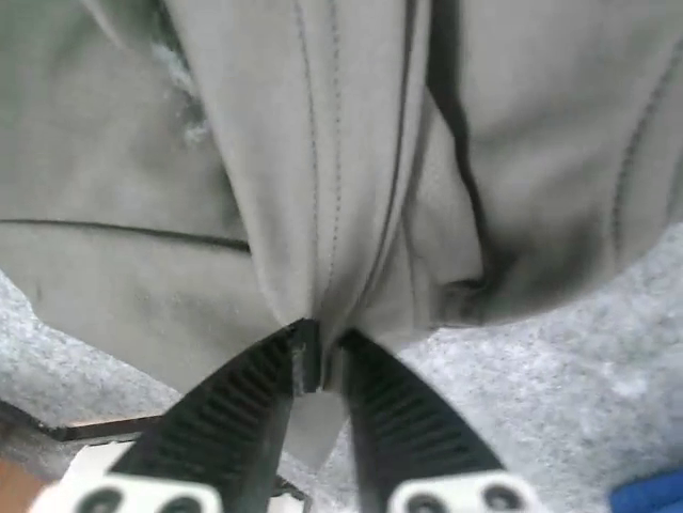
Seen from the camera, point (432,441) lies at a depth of 9cm.
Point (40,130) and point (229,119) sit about 6cm from each other.
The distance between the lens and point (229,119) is 11cm.
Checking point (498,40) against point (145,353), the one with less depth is point (498,40).
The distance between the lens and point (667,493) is 17cm.
